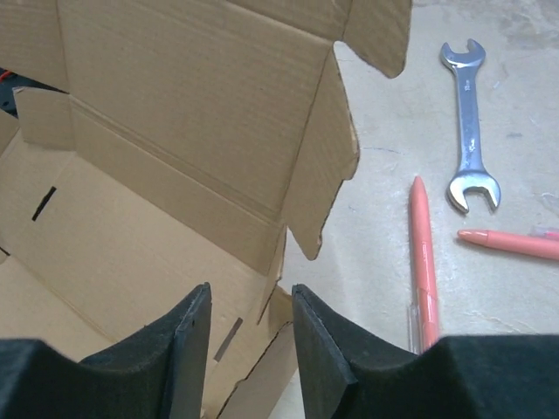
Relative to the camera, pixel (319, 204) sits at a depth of 16 centimetres.
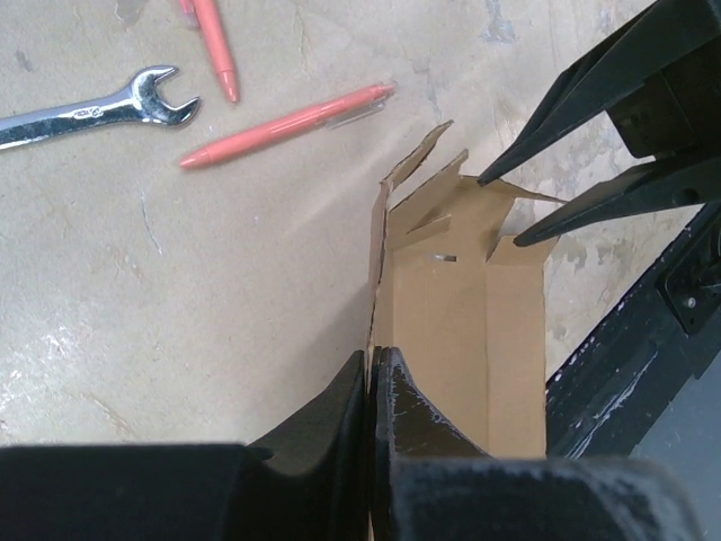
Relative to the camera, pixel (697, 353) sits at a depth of 44 centimetres.
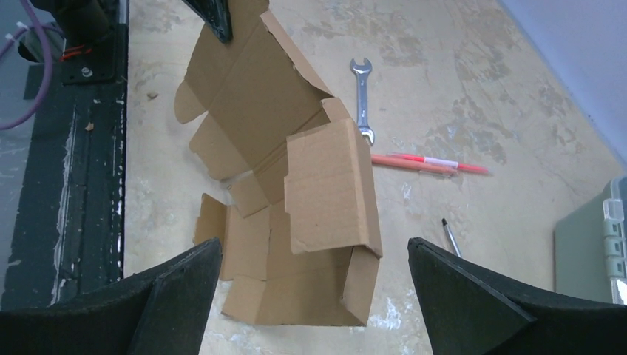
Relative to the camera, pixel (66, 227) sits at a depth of 37 centimetres.
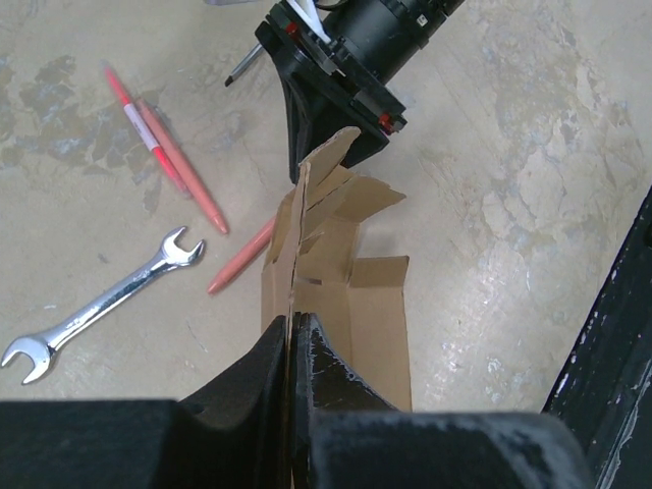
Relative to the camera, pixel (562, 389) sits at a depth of 37 centimetres.
